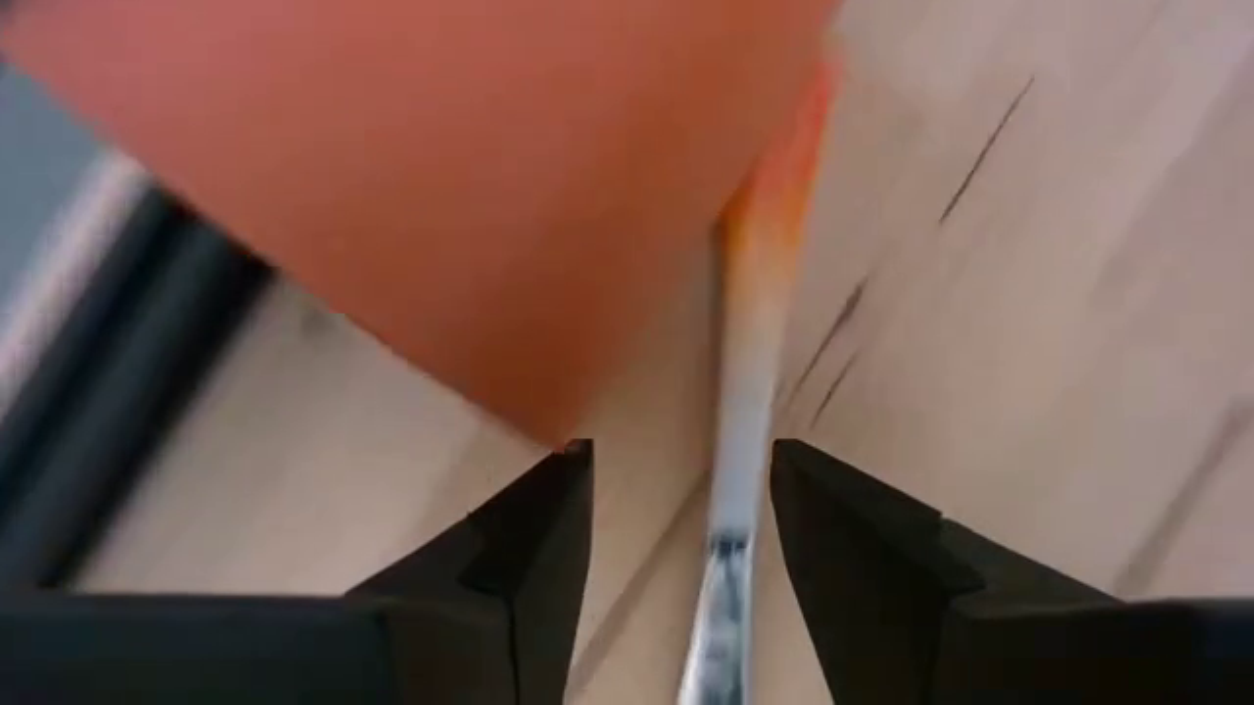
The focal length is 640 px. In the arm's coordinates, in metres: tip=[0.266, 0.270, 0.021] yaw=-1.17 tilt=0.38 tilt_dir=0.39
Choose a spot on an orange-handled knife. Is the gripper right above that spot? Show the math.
Orange-handled knife: at (741, 423)
Going straight down, the gripper lands at: (680, 453)
Offset right in the picture ≈ 0.013 m
Offset up in the picture ≈ 0.007 m
Picture right, in the arm's axes = (cos(yaw), sin(yaw)) = (cos(-1.17), sin(-1.17)) = (0.390, -0.921)
Picture up, in the arm's axes = (-sin(yaw), cos(yaw)) = (0.921, 0.390)
Move = offset right · picture right + offset up · picture up = 0.013 · (0.390, -0.921) + 0.007 · (0.921, 0.390) = (0.012, -0.009) m
New position = tip + move = (0.266, 0.270) + (0.012, -0.009) = (0.278, 0.261) m
Distance to move = √(0.012² + (-0.009)²) = 0.015 m
Lined up (within 0.02 m)? 0.015 < 0.02, so yes
